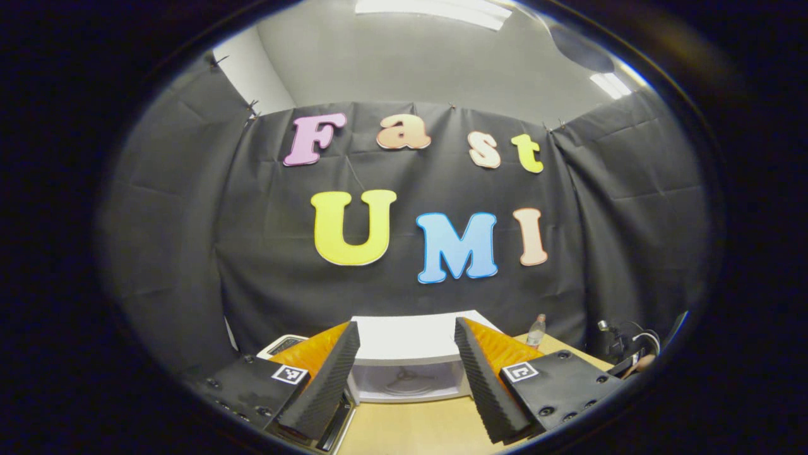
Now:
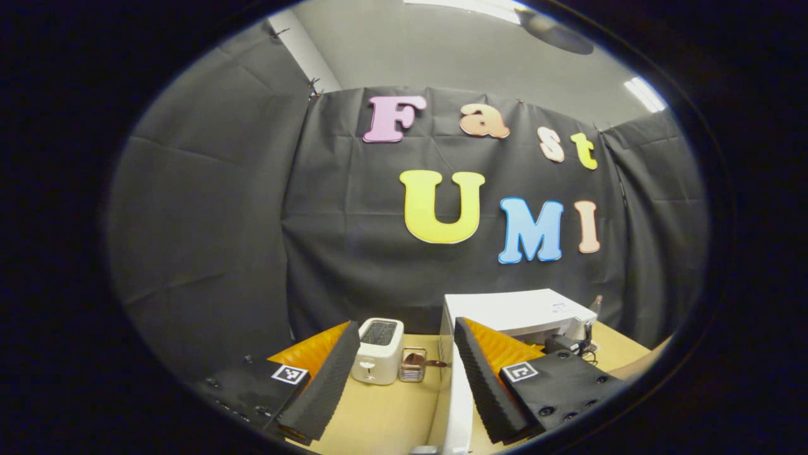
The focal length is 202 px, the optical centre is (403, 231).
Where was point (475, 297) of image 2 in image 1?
[380, 321]
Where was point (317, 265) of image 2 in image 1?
[246, 286]
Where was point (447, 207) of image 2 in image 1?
[357, 228]
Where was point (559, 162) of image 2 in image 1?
[493, 168]
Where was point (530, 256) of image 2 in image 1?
[457, 274]
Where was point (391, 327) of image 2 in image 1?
hidden
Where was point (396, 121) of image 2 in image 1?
[314, 142]
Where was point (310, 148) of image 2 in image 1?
[238, 174]
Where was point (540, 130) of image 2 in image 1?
[471, 135]
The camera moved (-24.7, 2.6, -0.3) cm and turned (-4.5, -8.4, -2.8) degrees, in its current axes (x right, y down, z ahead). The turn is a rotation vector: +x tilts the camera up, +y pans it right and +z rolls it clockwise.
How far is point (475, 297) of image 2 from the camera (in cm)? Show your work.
Same point in image 1: (380, 321)
Lens distortion: too large to triangulate
Depth by eye ≈ 62.9 cm
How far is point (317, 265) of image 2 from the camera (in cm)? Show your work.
Same point in image 1: (246, 286)
Lens distortion: too large to triangulate
Depth by eye ≈ 78.1 cm
